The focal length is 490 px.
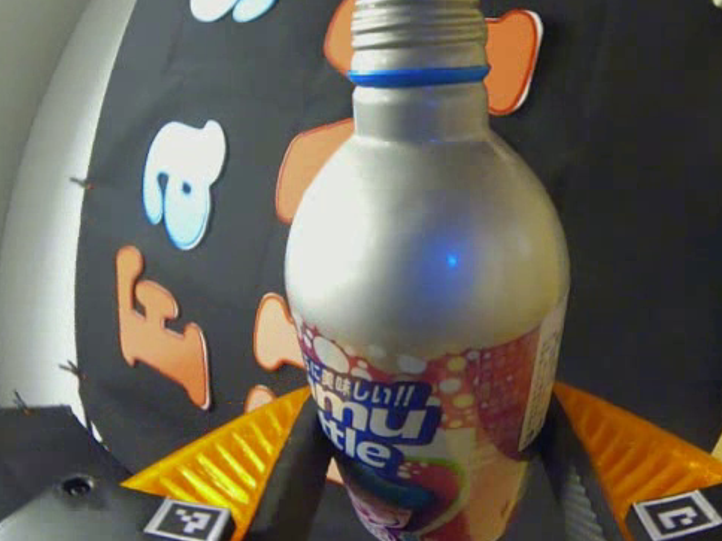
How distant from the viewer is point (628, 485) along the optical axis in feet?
0.27

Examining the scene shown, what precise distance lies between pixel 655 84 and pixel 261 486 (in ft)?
2.08

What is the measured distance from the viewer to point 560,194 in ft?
1.75

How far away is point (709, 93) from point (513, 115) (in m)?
0.27

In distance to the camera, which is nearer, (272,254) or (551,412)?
(551,412)

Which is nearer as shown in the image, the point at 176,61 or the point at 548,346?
the point at 548,346

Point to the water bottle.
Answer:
(425, 267)

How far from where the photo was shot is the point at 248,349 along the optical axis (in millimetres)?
761

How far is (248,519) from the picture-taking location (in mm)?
85

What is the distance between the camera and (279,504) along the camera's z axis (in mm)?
93

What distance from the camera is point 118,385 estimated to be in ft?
3.26

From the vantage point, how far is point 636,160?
1.621 ft

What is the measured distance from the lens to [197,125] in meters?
0.79

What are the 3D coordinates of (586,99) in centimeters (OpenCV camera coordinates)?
(28.3, -23.8, 51.3)

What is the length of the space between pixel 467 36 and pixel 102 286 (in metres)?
1.10

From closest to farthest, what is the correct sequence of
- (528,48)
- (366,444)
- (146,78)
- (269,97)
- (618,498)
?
1. (618,498)
2. (366,444)
3. (528,48)
4. (269,97)
5. (146,78)

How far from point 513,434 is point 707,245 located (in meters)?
0.53

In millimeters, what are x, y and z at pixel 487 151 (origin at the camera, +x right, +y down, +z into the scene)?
(24, -26, 86)
